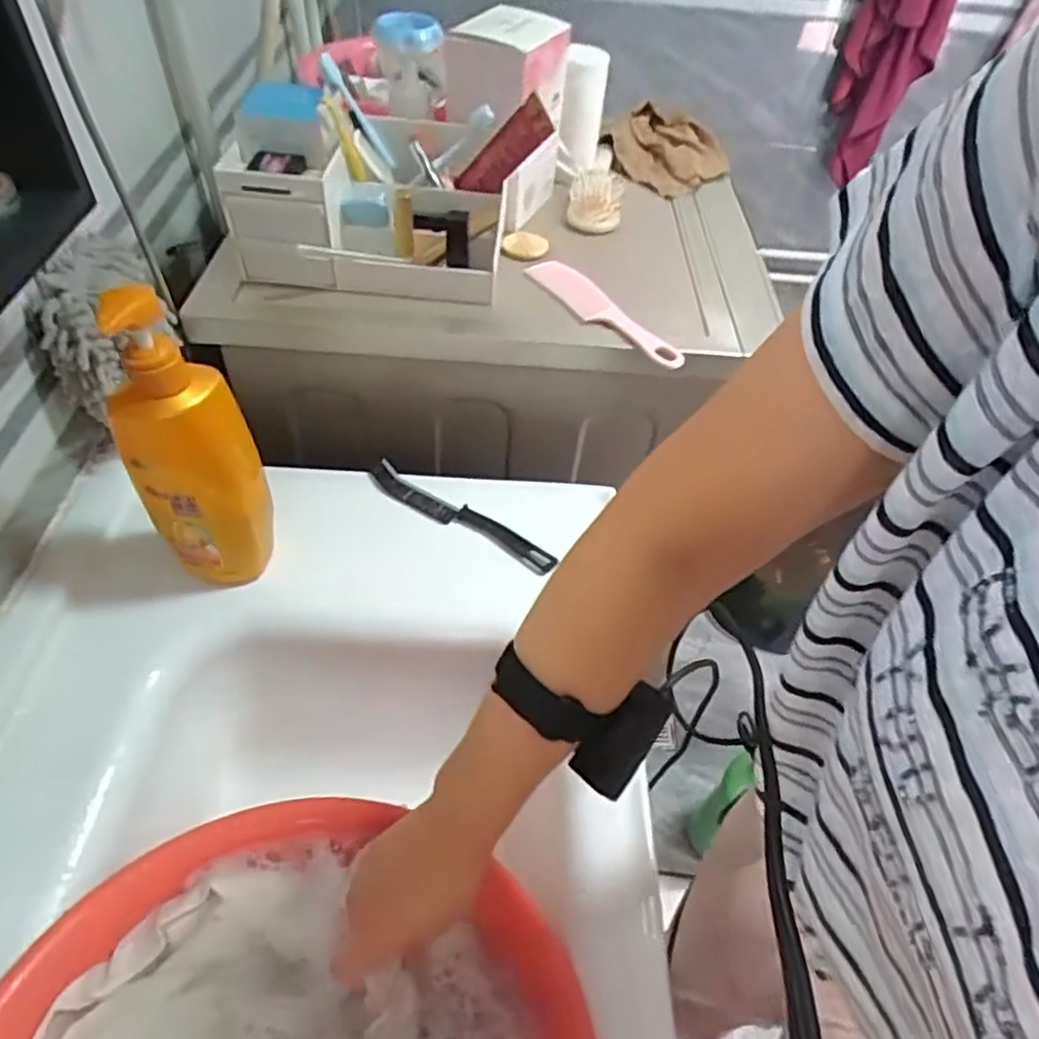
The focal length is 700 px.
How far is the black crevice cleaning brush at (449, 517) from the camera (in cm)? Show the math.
Opposite edges: (371, 470), (552, 569)
True span parallel to the image plane ~ 19.8 cm
Apparent span = sqrt((552 - 371)**2 + (569 - 470)**2) = 206 px
Distance from the camera = focal length * true span / apparent span = 700 * 19.8 / 206 = 67.3 cm
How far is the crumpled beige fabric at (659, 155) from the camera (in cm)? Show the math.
Opposite edges: (616, 121), (723, 177)
True span parallel to the image plane ~ 16.1 cm
Apparent span = sqrt((723 - 616)**2 + (177 - 121)**2) = 121 px
Distance from the camera = focal length * true span / apparent span = 700 * 16.1 / 121 = 93.1 cm
